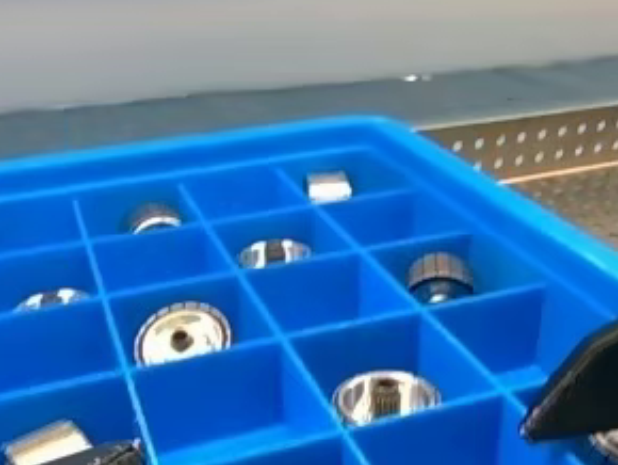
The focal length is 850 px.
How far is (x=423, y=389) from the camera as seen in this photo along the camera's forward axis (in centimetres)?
27.8

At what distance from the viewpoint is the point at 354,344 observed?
0.995ft

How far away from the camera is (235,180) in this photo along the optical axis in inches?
17.91

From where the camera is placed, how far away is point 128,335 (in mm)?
329

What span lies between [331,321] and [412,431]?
10.0 cm

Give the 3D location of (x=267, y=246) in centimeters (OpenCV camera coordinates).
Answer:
(-1.8, 0.7, 37.0)

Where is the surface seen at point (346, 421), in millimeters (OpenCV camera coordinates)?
(13, 63, 272)

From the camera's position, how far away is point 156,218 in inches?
16.04

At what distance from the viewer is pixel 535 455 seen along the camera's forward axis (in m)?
0.24

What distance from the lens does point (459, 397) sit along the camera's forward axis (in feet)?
0.92

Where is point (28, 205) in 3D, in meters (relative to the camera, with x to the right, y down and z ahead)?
(-0.136, -0.012, 0.417)

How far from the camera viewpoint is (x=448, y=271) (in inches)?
13.27

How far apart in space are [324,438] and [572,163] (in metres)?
0.38

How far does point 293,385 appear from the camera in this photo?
0.29 meters
